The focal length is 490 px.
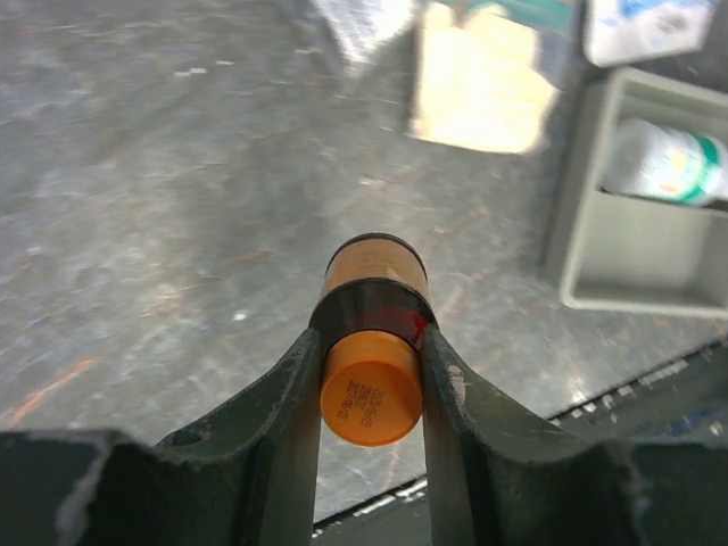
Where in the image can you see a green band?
(708,165)

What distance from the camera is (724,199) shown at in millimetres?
323

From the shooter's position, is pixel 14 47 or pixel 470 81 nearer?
pixel 14 47

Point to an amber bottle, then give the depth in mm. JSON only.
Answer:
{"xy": [375, 274], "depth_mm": 170}

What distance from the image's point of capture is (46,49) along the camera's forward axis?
0.228 m

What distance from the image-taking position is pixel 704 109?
0.314 m

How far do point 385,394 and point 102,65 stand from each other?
228 millimetres

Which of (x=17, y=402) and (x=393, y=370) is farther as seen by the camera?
(x=17, y=402)

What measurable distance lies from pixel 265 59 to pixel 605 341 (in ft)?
1.005

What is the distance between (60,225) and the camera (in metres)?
0.249

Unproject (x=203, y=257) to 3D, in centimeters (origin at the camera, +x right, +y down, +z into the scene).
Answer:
(-8.8, -0.8, 27.2)

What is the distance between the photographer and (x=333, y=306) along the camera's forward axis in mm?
159

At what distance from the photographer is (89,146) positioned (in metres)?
0.243

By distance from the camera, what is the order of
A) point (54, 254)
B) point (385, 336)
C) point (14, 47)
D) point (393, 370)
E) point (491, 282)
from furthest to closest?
point (491, 282) > point (54, 254) > point (14, 47) > point (385, 336) > point (393, 370)

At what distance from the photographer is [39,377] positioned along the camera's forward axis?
0.265 meters

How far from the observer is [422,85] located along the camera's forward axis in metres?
0.266

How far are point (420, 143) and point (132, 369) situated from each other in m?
0.208

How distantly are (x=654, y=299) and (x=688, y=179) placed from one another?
0.298 ft

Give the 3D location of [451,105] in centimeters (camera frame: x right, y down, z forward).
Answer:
(4.9, -9.3, 27.2)
